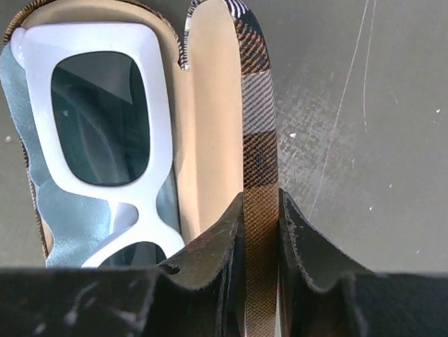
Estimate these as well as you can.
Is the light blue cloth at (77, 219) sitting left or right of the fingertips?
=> Left!
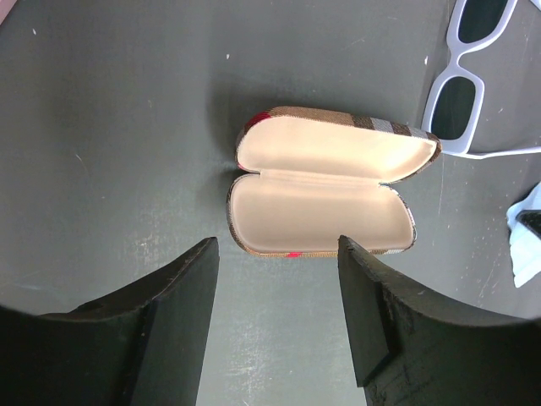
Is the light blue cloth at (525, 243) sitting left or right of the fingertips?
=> Right!
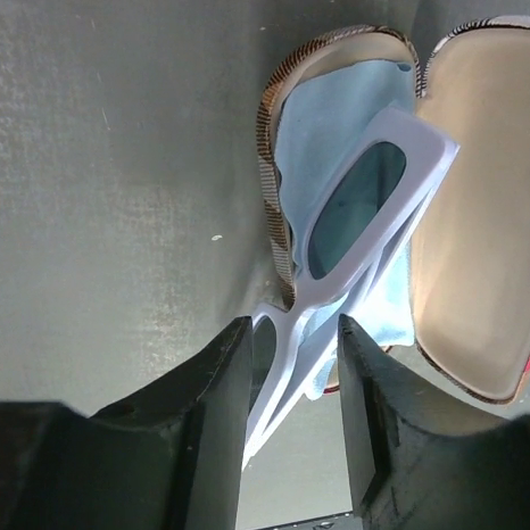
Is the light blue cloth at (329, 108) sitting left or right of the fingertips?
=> Right!
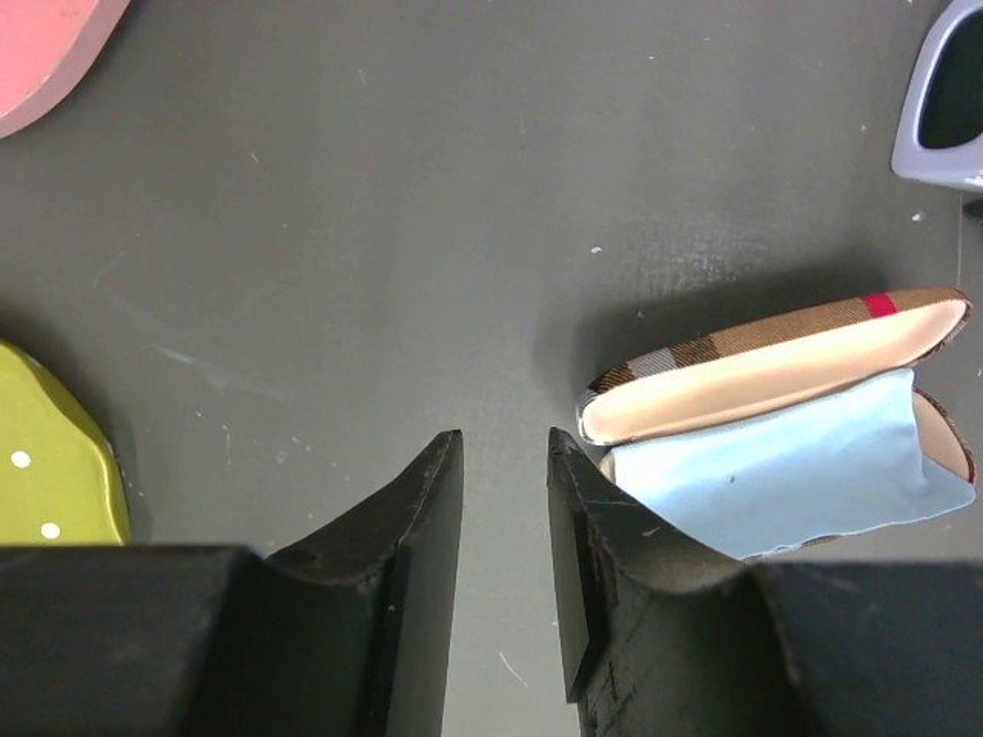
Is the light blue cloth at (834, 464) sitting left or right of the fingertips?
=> Right!
